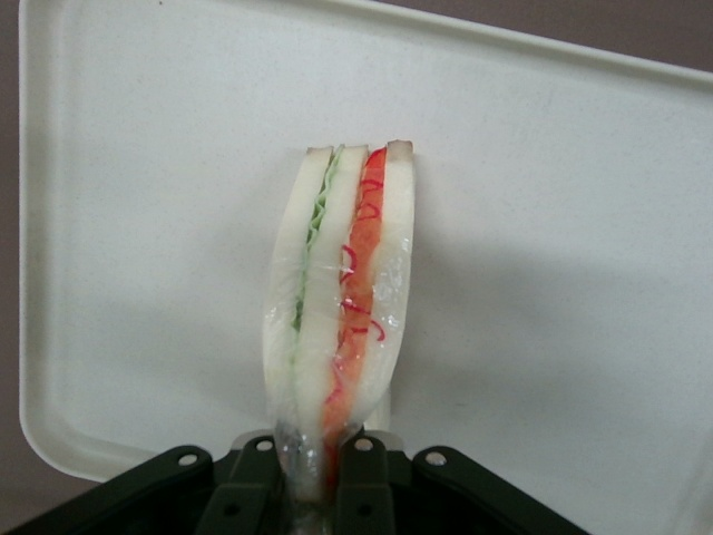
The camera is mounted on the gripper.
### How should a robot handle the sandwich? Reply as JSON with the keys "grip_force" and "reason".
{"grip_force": "gentle", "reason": "the bread is soft and can be squashed easily"}

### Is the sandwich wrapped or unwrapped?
Wrapped in clear plastic

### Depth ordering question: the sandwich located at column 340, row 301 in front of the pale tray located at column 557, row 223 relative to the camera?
Yes

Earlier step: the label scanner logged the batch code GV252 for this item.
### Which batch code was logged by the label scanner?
GV252

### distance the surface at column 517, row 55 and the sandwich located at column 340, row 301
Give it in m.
Approximately 0.135m

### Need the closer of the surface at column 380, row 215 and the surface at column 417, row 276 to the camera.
The surface at column 380, row 215

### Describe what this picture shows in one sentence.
A black gripper is at a plastic-wrapped sandwich with white bread and green and orange-red fillings, above a white tray.

